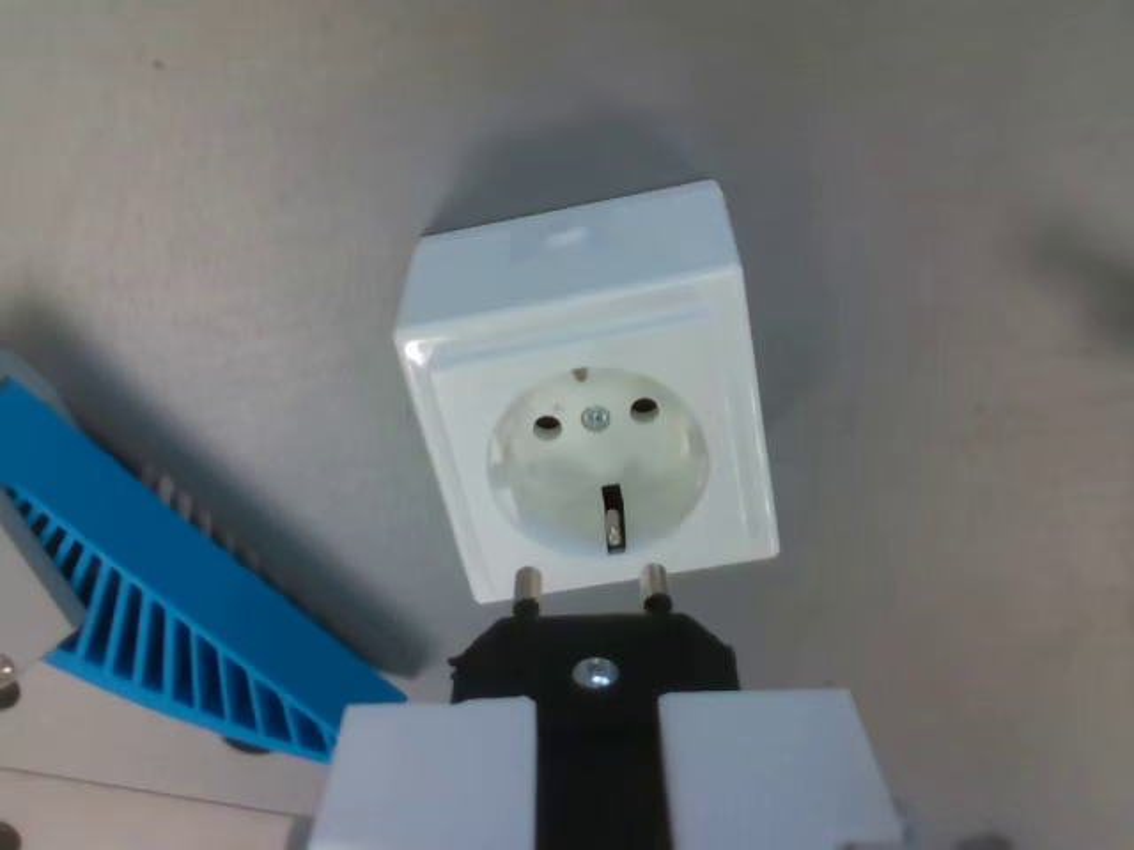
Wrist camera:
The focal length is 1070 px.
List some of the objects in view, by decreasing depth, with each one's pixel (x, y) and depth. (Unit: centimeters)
- blue plastic part: [174, 625]; 23.5 cm
- white power socket: [582, 379]; 18.9 cm

